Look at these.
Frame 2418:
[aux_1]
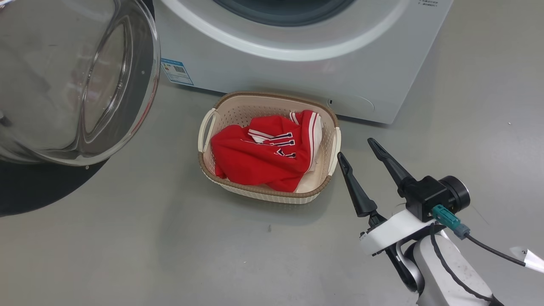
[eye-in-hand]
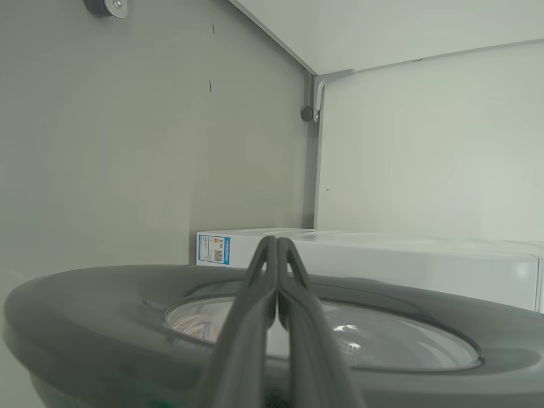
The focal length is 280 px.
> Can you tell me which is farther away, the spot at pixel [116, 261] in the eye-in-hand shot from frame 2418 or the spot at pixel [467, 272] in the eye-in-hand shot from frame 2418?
the spot at pixel [116, 261] in the eye-in-hand shot from frame 2418
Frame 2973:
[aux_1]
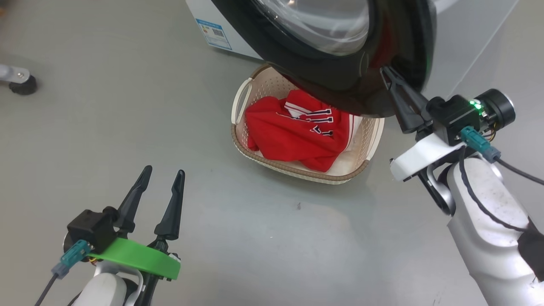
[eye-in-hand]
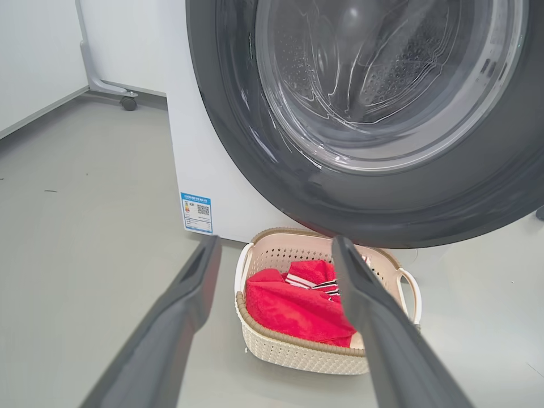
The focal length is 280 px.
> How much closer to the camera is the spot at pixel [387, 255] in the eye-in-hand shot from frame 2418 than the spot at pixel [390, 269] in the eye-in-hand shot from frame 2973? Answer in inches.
2.6 inches
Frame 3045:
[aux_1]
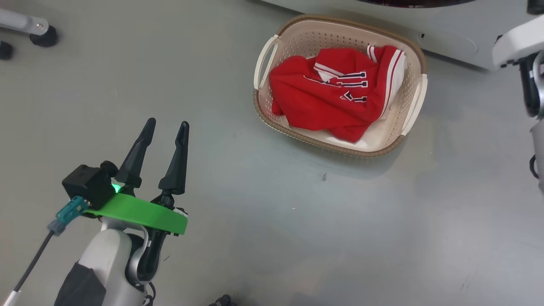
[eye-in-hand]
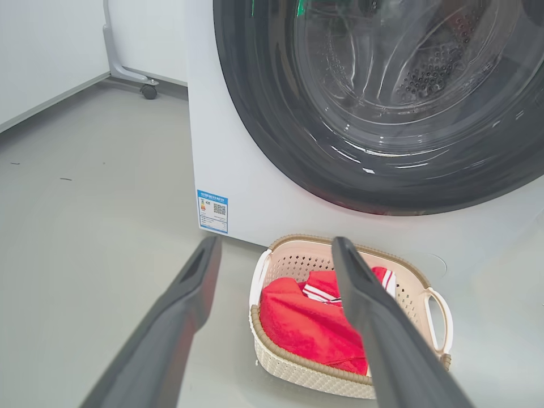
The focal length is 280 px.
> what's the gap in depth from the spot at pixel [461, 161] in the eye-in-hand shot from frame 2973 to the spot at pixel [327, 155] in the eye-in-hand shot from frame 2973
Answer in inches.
about 3.4 inches
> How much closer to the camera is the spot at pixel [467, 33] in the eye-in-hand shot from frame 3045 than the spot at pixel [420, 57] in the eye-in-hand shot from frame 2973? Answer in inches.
2.8 inches
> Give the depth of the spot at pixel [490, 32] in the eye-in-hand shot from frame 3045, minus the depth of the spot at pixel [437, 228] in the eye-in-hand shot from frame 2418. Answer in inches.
-21.5 inches
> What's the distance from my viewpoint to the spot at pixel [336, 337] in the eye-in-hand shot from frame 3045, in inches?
about 16.8 inches
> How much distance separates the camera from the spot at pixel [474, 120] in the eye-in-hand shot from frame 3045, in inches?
about 13.8 inches
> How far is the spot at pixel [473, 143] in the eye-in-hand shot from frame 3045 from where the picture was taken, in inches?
about 14.0 inches
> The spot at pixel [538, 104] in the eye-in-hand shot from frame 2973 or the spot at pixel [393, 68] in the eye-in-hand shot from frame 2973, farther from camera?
the spot at pixel [393, 68] in the eye-in-hand shot from frame 2973
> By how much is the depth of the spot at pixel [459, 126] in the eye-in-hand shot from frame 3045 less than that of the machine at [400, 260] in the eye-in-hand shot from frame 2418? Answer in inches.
2.4 inches
